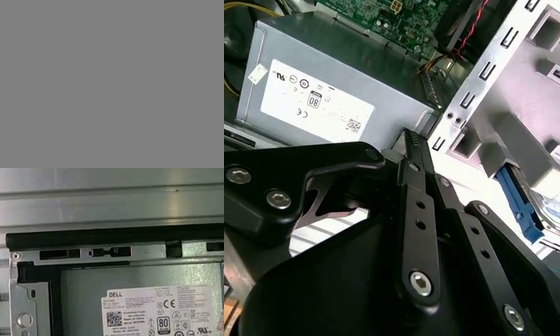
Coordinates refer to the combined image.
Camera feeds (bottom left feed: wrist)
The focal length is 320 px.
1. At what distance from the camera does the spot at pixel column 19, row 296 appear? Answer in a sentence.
Seen from the camera, the spot at pixel column 19, row 296 lies at a depth of 7.8 in.
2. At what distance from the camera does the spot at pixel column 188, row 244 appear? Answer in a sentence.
Seen from the camera, the spot at pixel column 188, row 244 lies at a depth of 8.8 in.
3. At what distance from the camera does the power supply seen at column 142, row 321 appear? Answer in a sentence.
Seen from the camera, the power supply seen at column 142, row 321 lies at a depth of 8.8 in.
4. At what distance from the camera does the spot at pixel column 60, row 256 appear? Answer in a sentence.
Seen from the camera, the spot at pixel column 60, row 256 lies at a depth of 8.3 in.
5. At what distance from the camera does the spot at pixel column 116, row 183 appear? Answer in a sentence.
Seen from the camera, the spot at pixel column 116, row 183 lies at a depth of 15.4 in.
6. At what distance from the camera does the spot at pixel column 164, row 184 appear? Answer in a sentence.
Seen from the camera, the spot at pixel column 164, row 184 lies at a depth of 15.9 in.
